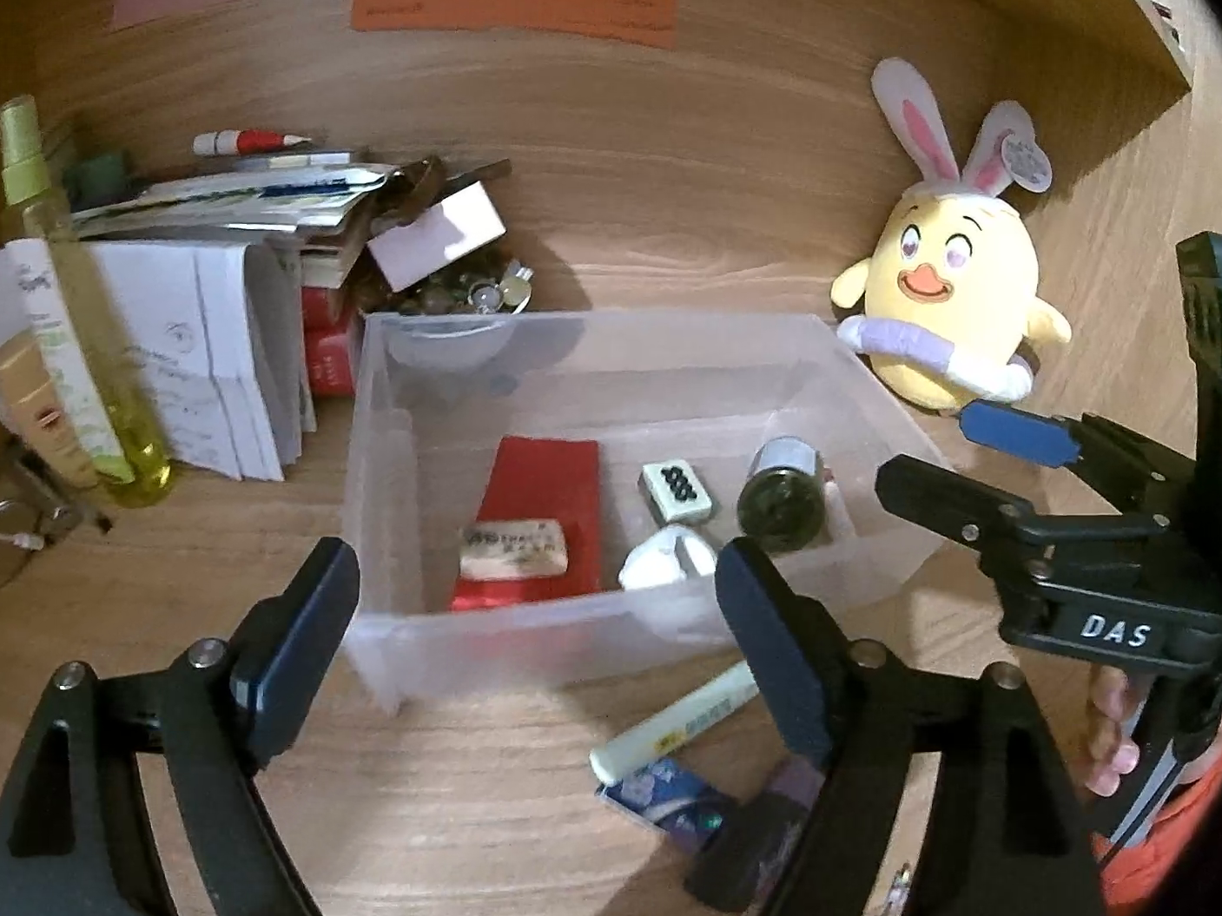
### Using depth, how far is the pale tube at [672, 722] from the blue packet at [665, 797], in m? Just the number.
0.030

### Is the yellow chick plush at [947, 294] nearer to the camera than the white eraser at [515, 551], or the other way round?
white eraser

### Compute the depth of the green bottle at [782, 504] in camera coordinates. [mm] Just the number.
225

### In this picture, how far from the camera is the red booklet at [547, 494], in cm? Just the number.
24.9

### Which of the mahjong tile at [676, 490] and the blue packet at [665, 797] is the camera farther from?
mahjong tile

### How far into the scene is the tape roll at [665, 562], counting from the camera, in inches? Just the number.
7.7

